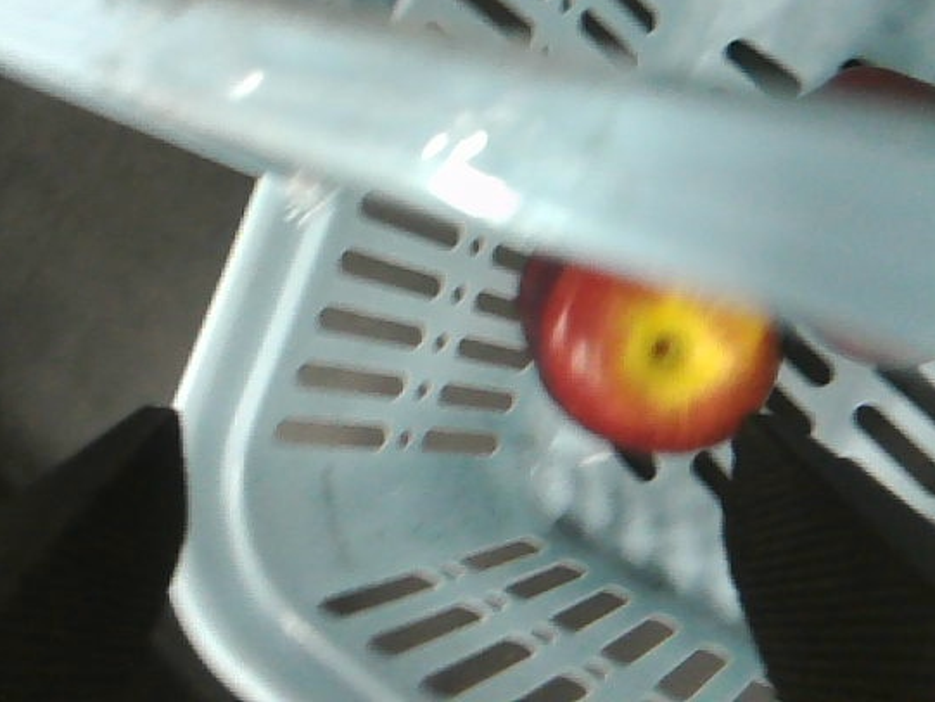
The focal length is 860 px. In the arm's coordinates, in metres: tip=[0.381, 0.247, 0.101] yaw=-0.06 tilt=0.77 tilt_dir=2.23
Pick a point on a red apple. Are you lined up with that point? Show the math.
Red apple: pixel (652, 360)
Where the gripper would land if lowered vertically: (727, 451)
Offset right in the picture ≈ -0.014 m
Offset up in the picture ≈ 0.023 m
Picture right, in the arm's axes = (cos(yaw), sin(yaw)) = (cos(-0.06), sin(-0.06)) = (0.998, -0.060)
Picture up, in the arm's axes = (-sin(yaw), cos(yaw)) = (0.060, 0.998)
Move = offset right × picture right + offset up × picture up = -0.014 × (0.998, -0.060) + 0.023 × (0.060, 0.998) = (-0.013, 0.024) m
New position = tip + move = (0.381, 0.247) + (-0.013, 0.024) = (0.368, 0.271) m
Distance to move = √((-0.013)² + 0.024²) = 0.027 m
Lined up (within 0.02 m)? 0.027 ≥ 0.02, so no
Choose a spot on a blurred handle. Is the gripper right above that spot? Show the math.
Blurred handle: pixel (483, 130)
Where the gripper would land if lowered vertically: (727, 451)
Offset right in the picture ≈ 0.020 m (as if seen from straight overhead; perspective puts the point's pixel left of the landing spot)
Offset up in the picture ≈ 0.037 m
Picture right, in the arm's axes = (cos(yaw), sin(yaw)) = (cos(-0.06), sin(-0.06)) = (0.998, -0.060)
Picture up, in the arm's axes = (-sin(yaw), cos(yaw)) = (0.060, 0.998)
Move = offset right × picture right + offset up × picture up = 0.020 × (0.998, -0.060) + 0.037 × (0.060, 0.998) = (0.022, 0.036) m
New position = tip + move = (0.381, 0.247) + (0.022, 0.036) = (0.403, 0.283) m
Distance to move = √(0.022² + 0.036²) = 0.042 m
Lined up (within 0.02 m)? 0.042 ≥ 0.02, so no
